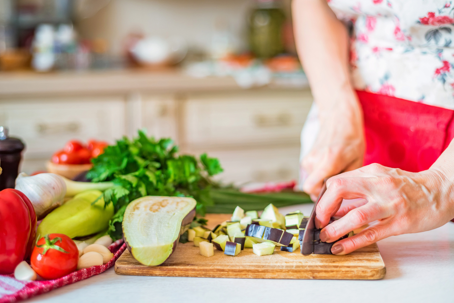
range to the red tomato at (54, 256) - 84 centimeters
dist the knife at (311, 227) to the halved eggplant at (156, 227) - 21 centimeters
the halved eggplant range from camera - 89 centimeters
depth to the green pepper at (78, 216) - 95 centimeters
